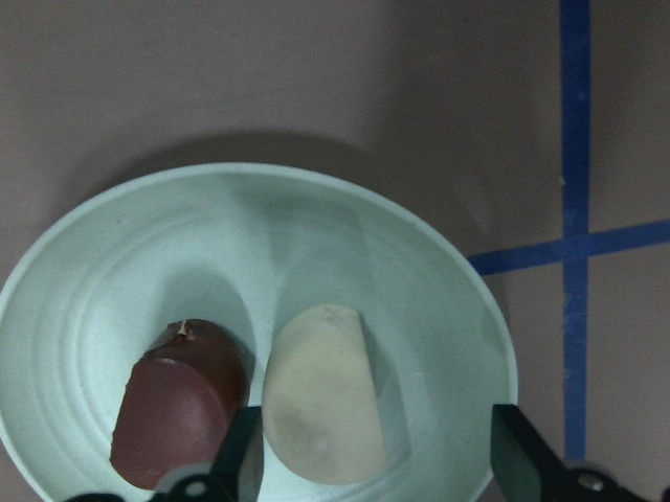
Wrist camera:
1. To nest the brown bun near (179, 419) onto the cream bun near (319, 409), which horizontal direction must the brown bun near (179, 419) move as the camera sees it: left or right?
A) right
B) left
A)
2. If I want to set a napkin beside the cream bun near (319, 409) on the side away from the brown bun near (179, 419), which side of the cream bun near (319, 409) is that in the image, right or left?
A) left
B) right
B)
